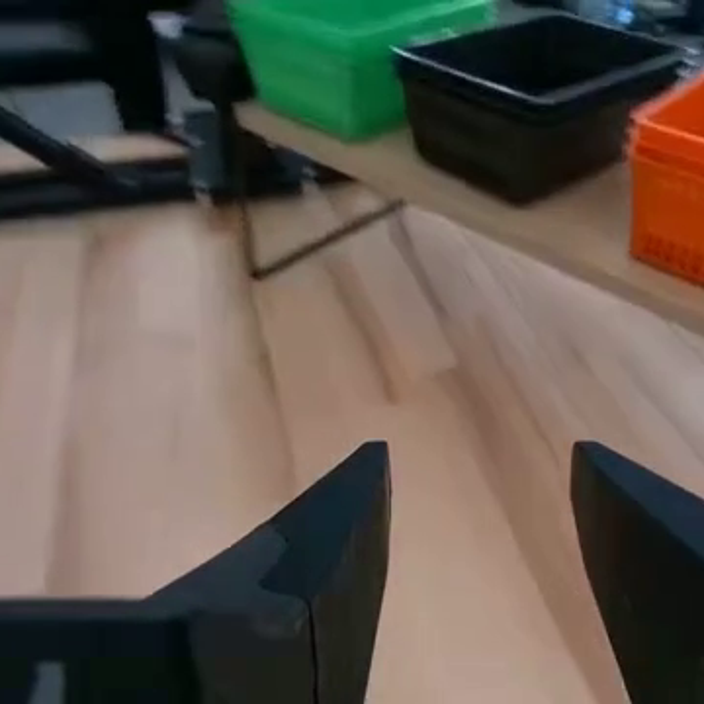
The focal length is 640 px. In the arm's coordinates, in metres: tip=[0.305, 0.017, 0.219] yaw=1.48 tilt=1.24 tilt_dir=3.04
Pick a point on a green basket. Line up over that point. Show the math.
Green basket: pixel (319, 42)
Going straight down, the gripper lands: below the picture
Gap right in the picture ≈ -0.078 m
Gap up in the picture ≈ 0.343 m
Picture right, in the arm's axes = (cos(yaw), sin(yaw)) = (cos(1.48), sin(1.48)) = (0.091, 0.996)
Picture up, in the arm's axes = (-sin(yaw), cos(yaw)) = (-0.996, 0.091)
Move = gap right * picture right + gap up * picture up = -0.078 * (0.091, 0.996) + 0.343 * (-0.996, 0.091) = (-0.349, -0.046) m
Target = tip + move = (0.305, 0.017) + (-0.349, -0.046) = (-0.044, -0.029) m
Length of the move = sqrt((-0.349)^2 + (-0.046)^2) = 0.352 m
Lined up to begin with (within 0.02 m)? 0.352 >= 0.02, so no
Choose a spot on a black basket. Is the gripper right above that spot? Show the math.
Black basket: pixel (487, 135)
Going straight down, the gripper lands: below the picture
Gap right in the picture ≈ 0.020 m
Gap up in the picture ≈ 0.264 m
Picture right, in the arm's axes = (cos(yaw), sin(yaw)) = (cos(1.48), sin(1.48)) = (0.091, 0.996)
Picture up, in the arm's axes = (-sin(yaw), cos(yaw)) = (-0.996, 0.091)
Move = gap right * picture right + gap up * picture up = 0.020 * (0.091, 0.996) + 0.264 * (-0.996, 0.091) = (-0.261, 0.044) m
Target = tip + move = (0.305, 0.017) + (-0.261, 0.044) = (0.044, 0.061) m
Length of the move = sqrt((-0.261)^2 + 0.044^2) = 0.265 m
Lined up (within 0.02 m)? 0.265 >= 0.02, so no
